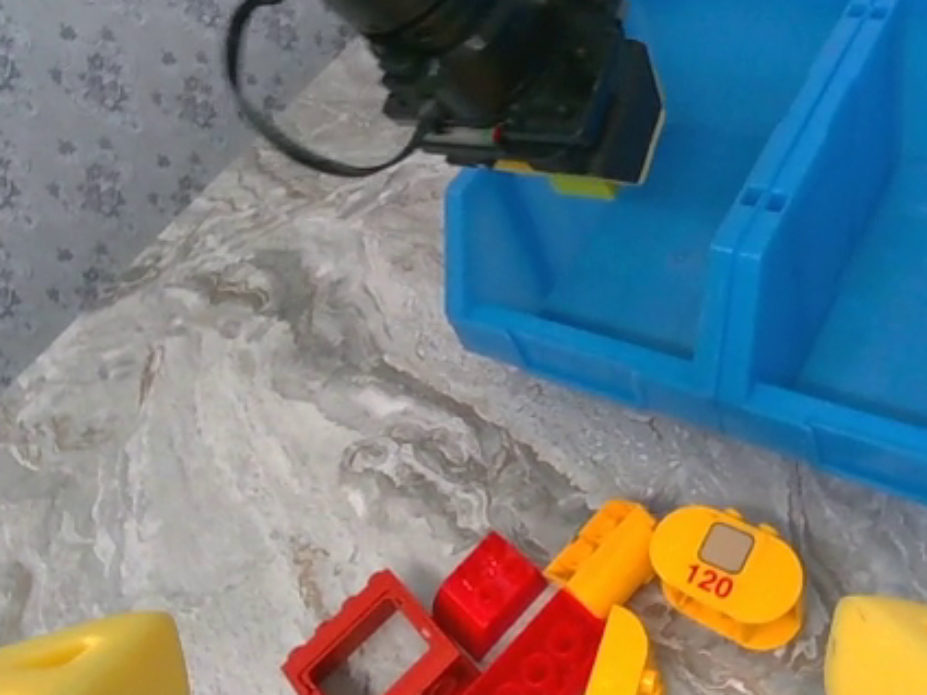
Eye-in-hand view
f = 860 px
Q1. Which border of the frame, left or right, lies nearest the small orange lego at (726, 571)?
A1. right

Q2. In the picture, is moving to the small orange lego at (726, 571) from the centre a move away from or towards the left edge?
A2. away from

